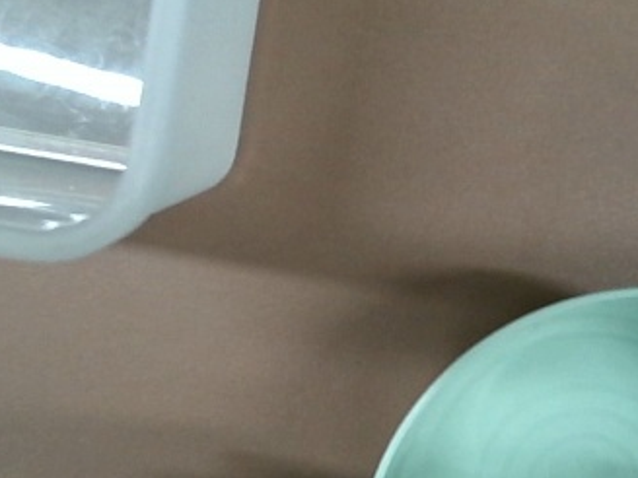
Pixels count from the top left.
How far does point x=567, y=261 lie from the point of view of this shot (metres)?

around 0.192 m

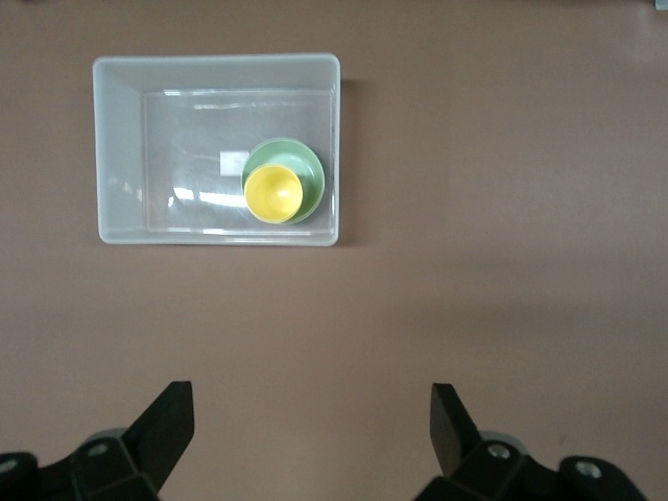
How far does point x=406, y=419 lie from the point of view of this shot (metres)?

around 0.639 m

